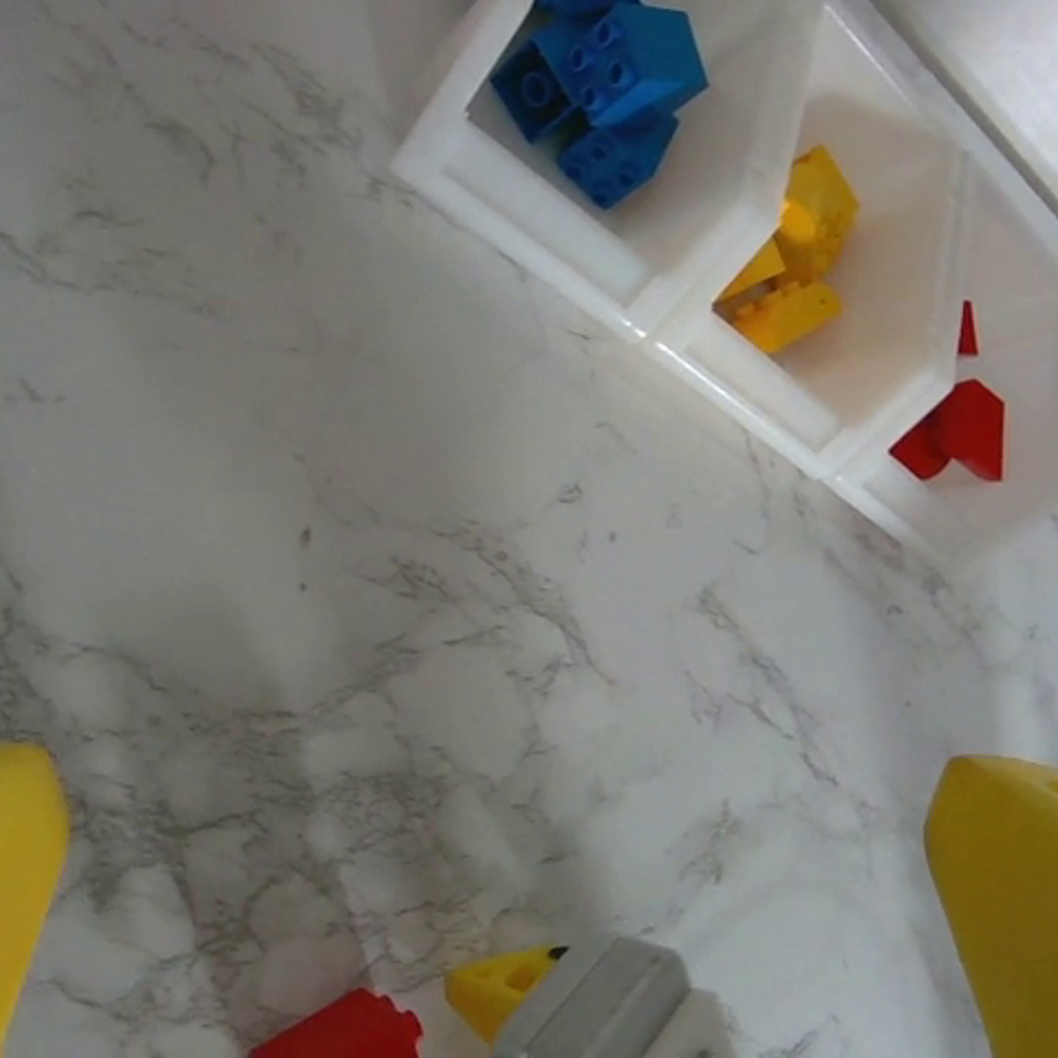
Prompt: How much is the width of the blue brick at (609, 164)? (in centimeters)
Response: I'd put it at 2.7cm.

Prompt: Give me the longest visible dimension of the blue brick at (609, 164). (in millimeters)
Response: I'd say 49mm.

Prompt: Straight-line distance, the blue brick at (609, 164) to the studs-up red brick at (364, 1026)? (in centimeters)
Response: approx 33.2cm

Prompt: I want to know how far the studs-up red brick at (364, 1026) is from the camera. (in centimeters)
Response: The camera is 25.2cm from the studs-up red brick at (364, 1026).

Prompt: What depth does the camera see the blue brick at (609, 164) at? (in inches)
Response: About 14.3in.

